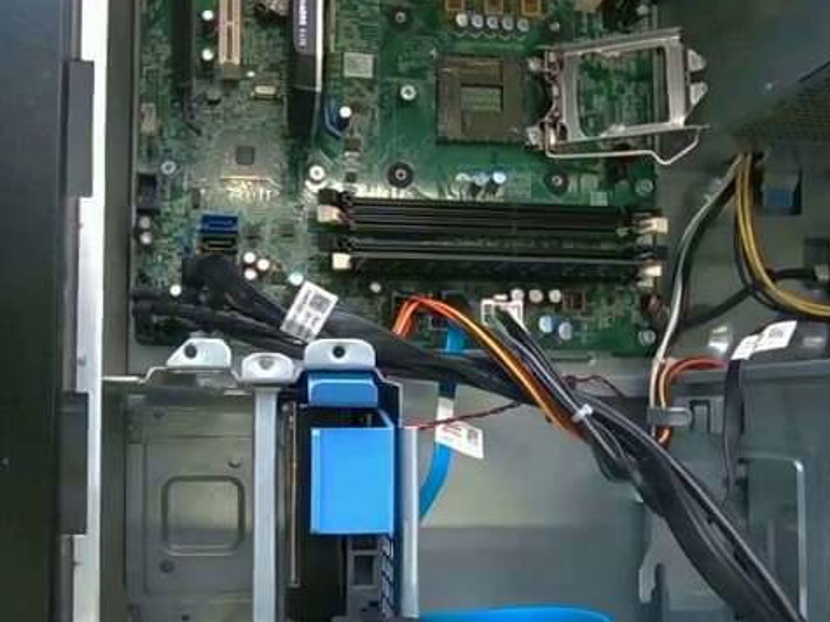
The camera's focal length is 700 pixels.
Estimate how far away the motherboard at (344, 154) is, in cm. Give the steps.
True span ≈ 22.6 cm
Endpoints: (137, 154), (635, 154)
Apparent span = 635 − 137 = 498 px
Distance from the camera = focal length × true span ÷ apparent span = 700 × 22.6 ÷ 498 = 31.8 cm
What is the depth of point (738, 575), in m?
0.22
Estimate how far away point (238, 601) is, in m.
0.32
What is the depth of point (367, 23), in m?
0.32
